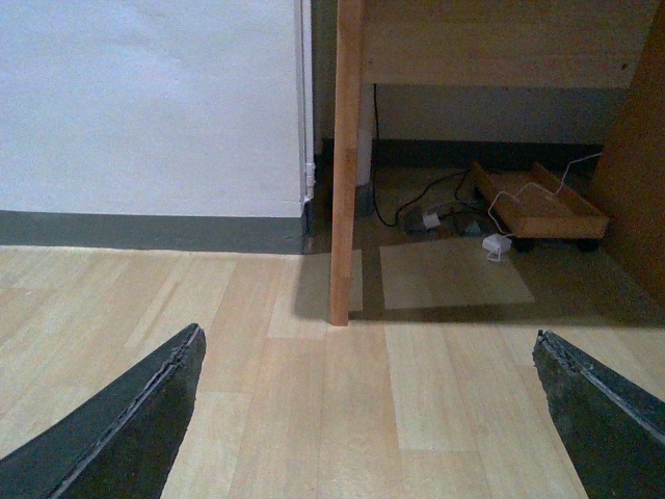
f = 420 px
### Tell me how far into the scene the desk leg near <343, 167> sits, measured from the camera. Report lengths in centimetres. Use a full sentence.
The desk leg near <343, 167> is at a depth of 72.2 cm.

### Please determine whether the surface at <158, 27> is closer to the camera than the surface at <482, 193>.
Yes.

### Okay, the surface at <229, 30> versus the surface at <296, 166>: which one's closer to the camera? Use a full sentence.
Depth-wise, of the surface at <229, 30> and the surface at <296, 166>, the nearer is the surface at <229, 30>.

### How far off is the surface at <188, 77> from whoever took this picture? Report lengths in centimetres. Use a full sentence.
The surface at <188, 77> sits 91.5 cm from the camera.

